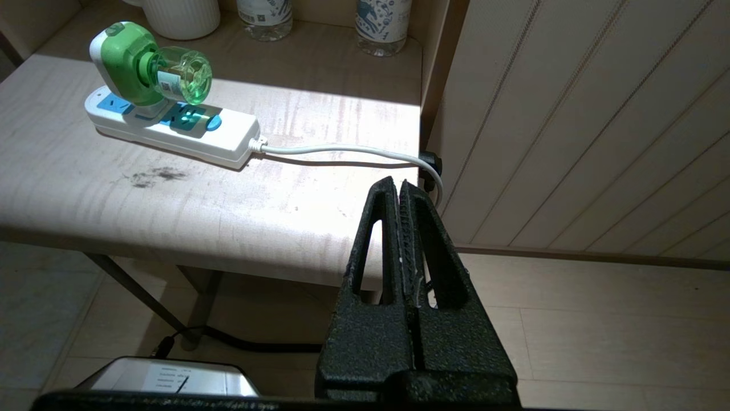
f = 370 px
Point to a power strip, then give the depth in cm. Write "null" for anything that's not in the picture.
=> (170, 128), 36.5cm
